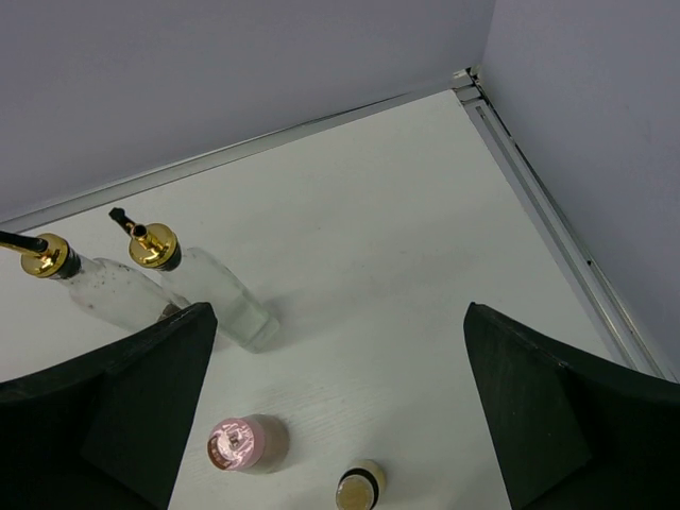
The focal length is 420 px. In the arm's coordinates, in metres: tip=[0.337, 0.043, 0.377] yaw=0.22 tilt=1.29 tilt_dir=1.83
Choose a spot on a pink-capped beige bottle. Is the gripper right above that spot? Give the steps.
Pink-capped beige bottle: at (251, 443)
Spot straight below the gripper: (378, 404)
Offset right in the picture ≈ -0.116 m
Offset up in the picture ≈ -0.044 m
Picture right, in the arm's axes = (cos(yaw), sin(yaw)) = (cos(0.22), sin(0.22)) = (0.976, 0.218)
Picture up, in the arm's axes = (-sin(yaw), cos(yaw)) = (-0.218, 0.976)
Move = offset right × picture right + offset up × picture up = -0.116 × (0.976, 0.218) + (-0.044) × (-0.218, 0.976) = (-0.104, -0.068) m
Target = tip + move = (0.337, 0.043) + (-0.104, -0.068) = (0.233, -0.025) m
Length of the move = √((-0.104)² + (-0.068)²) = 0.124 m
Lined up (within 0.02 m)? 0.124 ≥ 0.02, so no
